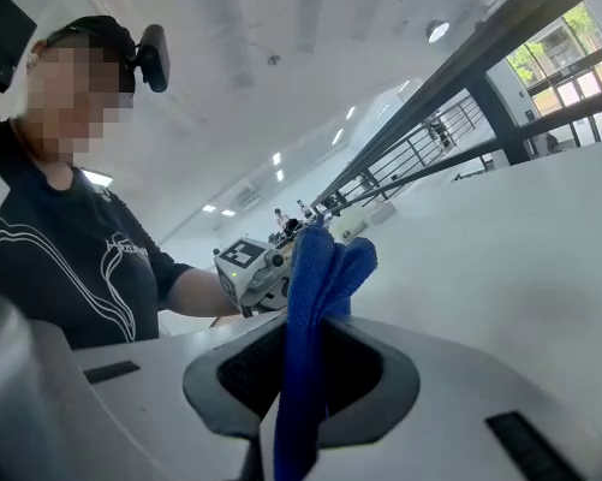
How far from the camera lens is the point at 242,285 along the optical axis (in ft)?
0.770

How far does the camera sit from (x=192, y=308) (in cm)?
39.2

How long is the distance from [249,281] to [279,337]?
16.8 centimetres

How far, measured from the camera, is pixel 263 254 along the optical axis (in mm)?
268

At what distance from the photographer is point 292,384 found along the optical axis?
8.4cm

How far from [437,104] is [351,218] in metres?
0.498

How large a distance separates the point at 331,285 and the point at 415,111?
0.730 meters

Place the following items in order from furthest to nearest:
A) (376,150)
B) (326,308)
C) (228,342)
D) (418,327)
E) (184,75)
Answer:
(184,75)
(376,150)
(418,327)
(326,308)
(228,342)

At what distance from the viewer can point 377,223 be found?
54.6 cm

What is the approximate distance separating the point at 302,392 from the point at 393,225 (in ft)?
1.563

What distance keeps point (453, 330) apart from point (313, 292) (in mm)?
155

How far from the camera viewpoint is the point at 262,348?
8.0cm

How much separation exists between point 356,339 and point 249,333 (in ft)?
0.161

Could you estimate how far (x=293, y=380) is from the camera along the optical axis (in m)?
0.085

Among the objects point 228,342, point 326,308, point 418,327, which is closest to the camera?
point 228,342

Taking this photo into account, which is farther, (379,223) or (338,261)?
(379,223)

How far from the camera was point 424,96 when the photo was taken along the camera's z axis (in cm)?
41.6

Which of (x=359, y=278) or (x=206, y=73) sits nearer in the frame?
(x=359, y=278)

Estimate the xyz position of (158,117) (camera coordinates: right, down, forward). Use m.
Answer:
(-2.501, -2.068, 2.269)

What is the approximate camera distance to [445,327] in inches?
5.63

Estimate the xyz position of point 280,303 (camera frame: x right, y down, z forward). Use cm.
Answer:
(-2.6, 7.9, 22.3)

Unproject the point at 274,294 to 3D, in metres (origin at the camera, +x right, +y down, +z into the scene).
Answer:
(-0.035, 0.071, 0.236)

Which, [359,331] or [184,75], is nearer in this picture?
[359,331]
